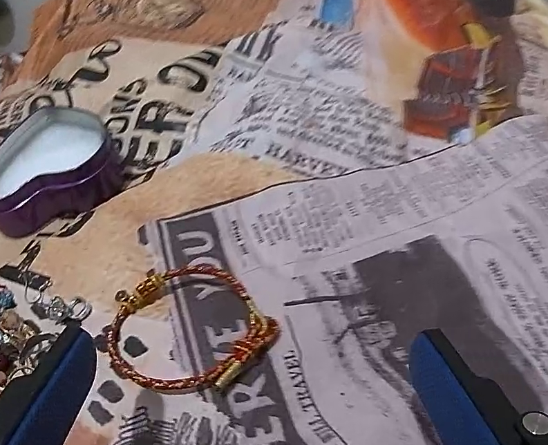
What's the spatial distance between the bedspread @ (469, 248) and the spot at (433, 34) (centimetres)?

35.8 cm

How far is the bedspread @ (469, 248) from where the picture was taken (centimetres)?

20.9 cm from the camera.

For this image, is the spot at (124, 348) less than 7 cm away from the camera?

no

